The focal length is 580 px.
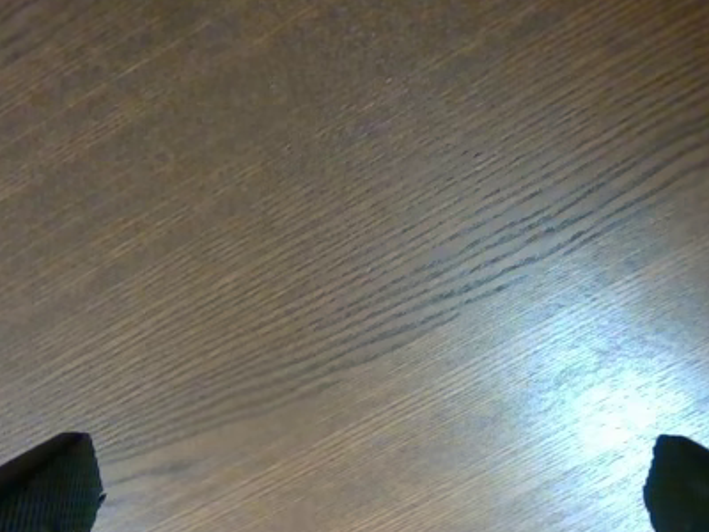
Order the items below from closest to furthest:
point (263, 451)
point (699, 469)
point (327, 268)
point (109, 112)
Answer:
point (699, 469), point (109, 112), point (327, 268), point (263, 451)

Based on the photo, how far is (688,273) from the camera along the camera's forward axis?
0.246 metres

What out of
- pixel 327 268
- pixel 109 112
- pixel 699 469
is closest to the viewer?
pixel 699 469

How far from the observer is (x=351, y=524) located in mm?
275

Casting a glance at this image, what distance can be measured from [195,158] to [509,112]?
0.396 feet

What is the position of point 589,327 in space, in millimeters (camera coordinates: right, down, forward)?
(103, 27, 251)

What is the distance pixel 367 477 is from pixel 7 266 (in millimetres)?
176

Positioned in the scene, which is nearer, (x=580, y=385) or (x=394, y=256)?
(x=394, y=256)

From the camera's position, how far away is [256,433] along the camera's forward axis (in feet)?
0.841

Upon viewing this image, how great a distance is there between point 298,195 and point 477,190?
0.232 ft

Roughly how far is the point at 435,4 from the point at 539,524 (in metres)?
0.244

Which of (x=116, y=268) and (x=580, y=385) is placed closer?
(x=116, y=268)

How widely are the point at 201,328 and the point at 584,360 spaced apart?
0.168 meters

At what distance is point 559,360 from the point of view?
0.255m

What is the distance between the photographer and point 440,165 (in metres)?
0.223

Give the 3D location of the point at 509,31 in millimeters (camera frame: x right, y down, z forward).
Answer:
(57, -87, 209)

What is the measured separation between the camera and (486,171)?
0.225 metres

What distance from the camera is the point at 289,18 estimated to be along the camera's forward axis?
20.3 centimetres

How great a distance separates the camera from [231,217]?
0.736 ft

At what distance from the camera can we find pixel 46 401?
244 millimetres

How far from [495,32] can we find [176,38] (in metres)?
0.115

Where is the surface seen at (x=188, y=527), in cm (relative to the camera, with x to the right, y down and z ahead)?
(-7.6, 12.1, 26.9)

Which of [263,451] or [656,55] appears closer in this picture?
[656,55]
